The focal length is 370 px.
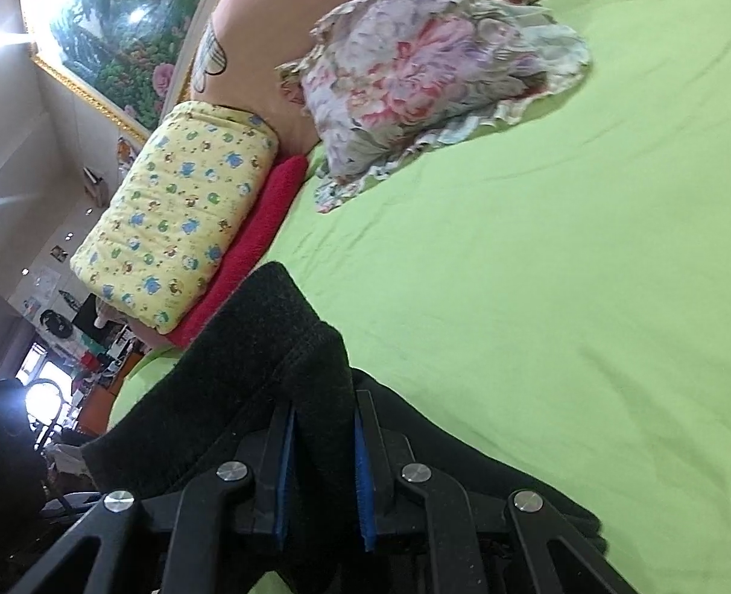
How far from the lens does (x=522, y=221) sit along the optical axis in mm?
247

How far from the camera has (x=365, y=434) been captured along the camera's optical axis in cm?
9.4

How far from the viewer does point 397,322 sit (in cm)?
28.7

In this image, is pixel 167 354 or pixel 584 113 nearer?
pixel 584 113

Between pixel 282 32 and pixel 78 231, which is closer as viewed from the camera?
pixel 282 32

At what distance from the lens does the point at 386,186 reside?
430 mm

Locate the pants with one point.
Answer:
[263,353]

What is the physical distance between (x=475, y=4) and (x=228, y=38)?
0.447 meters

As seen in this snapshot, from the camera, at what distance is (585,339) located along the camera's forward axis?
0.154m

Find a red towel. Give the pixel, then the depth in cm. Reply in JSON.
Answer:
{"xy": [259, 244], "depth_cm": 66.1}

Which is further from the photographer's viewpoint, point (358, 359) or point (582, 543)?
point (358, 359)

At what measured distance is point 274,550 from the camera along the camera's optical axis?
2.35 inches

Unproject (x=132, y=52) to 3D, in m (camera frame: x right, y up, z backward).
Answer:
(-0.747, 0.844, -0.865)

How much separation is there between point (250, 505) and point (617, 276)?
18.3 cm

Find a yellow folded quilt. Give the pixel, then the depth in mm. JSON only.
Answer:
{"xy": [180, 214], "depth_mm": 642}

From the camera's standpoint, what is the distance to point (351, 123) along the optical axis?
454 millimetres

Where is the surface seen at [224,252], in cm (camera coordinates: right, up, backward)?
(-26.8, 8.7, -66.9)

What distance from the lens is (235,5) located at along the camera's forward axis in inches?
17.54

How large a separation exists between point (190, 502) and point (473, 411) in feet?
0.526

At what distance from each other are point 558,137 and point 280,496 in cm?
30.8
